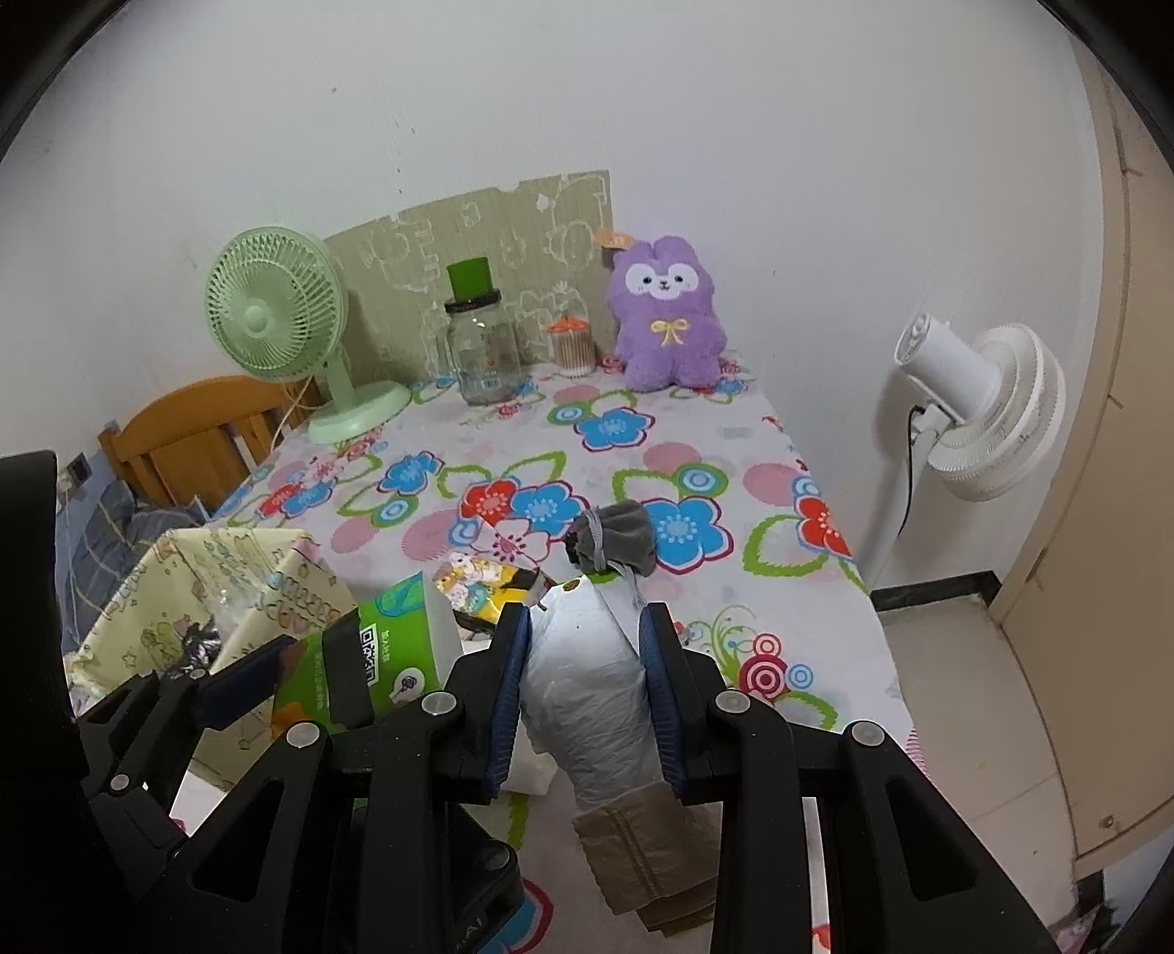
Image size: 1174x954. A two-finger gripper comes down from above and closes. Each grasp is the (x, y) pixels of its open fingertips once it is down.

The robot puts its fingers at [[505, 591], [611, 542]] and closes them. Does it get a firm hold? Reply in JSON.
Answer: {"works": false, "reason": "finger_hits_object"}

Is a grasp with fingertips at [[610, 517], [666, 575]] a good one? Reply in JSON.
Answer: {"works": true}

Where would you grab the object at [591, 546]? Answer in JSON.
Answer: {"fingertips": [[553, 564], [670, 550]]}

